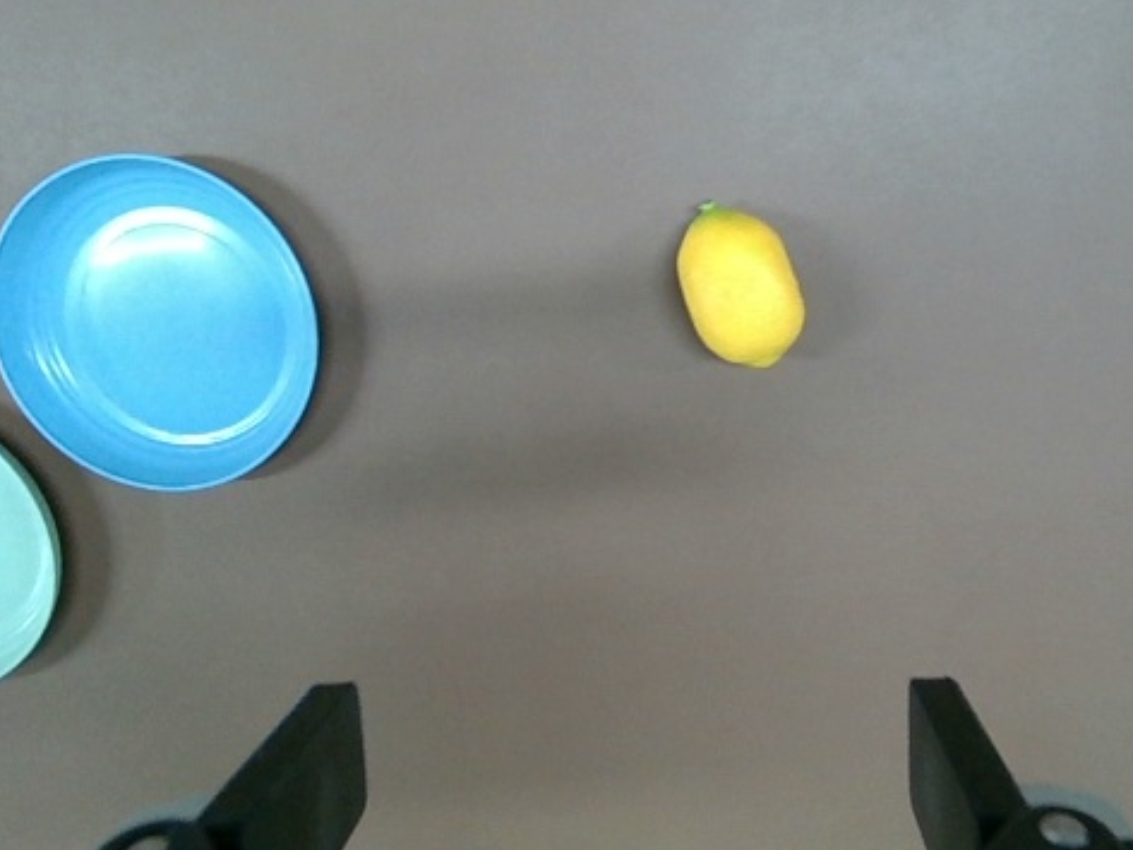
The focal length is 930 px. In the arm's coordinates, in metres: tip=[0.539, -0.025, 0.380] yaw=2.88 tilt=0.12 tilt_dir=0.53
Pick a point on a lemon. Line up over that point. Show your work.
Lemon: pixel (738, 279)
Spot straight below the gripper: (724, 343)
Offset right in the image ≈ 0.007 m
Offset up in the image ≈ 0.034 m
Image right, in the arm's axes = (cos(yaw), sin(yaw)) = (cos(2.88), sin(2.88)) = (-0.966, 0.259)
Image up, in the arm's axes = (-sin(yaw), cos(yaw)) = (-0.259, -0.966)
Move = offset right × image right + offset up × image up = 0.007 × (-0.966, 0.259) + 0.034 × (-0.259, -0.966) = (-0.016, -0.031) m
New position = tip + move = (0.539, -0.025) + (-0.016, -0.031) = (0.523, -0.056) m
Distance to move = √((-0.016)² + (-0.031)²) = 0.035 m
Lined up to begin with (within 0.02 m)? 0.035 ≥ 0.02, so no
